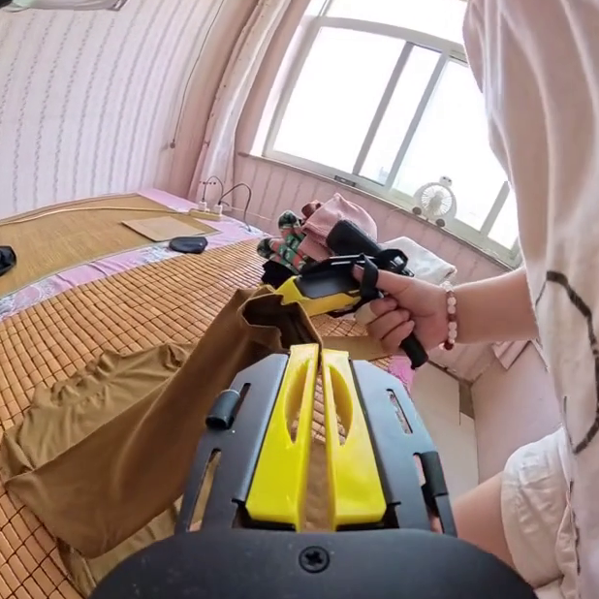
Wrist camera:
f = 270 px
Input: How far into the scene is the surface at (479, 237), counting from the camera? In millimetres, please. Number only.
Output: 2029
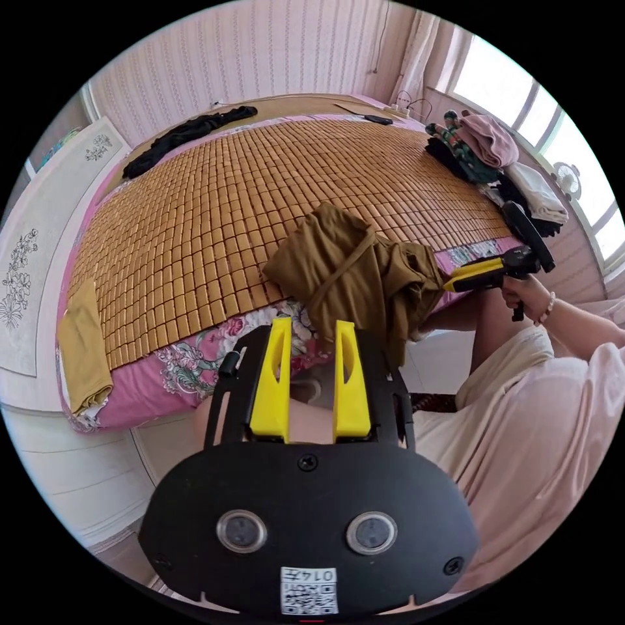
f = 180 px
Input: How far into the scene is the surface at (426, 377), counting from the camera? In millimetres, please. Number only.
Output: 968
